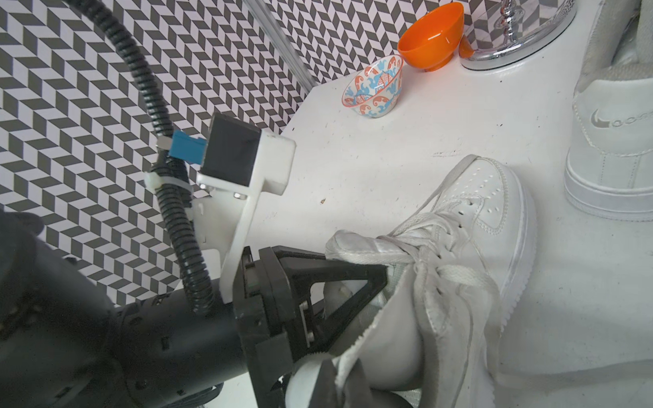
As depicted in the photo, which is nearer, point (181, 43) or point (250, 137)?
point (250, 137)

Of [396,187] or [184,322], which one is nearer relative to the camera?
[184,322]

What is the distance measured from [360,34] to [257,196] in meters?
0.607

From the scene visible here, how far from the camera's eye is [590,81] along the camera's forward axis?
166mm

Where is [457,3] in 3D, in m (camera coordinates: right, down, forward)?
(0.204, -0.292, 0.441)

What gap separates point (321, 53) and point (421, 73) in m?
0.321

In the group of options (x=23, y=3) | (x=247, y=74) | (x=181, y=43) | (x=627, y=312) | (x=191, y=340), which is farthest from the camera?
(x=247, y=74)

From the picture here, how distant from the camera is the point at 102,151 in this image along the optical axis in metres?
0.503

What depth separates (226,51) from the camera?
2.189 ft

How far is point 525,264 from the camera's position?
0.203 m

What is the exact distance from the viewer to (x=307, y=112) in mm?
691

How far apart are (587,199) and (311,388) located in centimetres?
24.0

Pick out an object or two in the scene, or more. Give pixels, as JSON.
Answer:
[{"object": "insole", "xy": [377, 353]}, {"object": "tongue", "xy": [357, 241]}]

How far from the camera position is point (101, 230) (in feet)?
1.705

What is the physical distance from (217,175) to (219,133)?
0.065ft

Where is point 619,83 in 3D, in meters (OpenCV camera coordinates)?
(0.157, -0.060, 0.152)

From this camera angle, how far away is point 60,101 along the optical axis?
456 mm

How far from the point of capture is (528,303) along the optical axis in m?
0.213
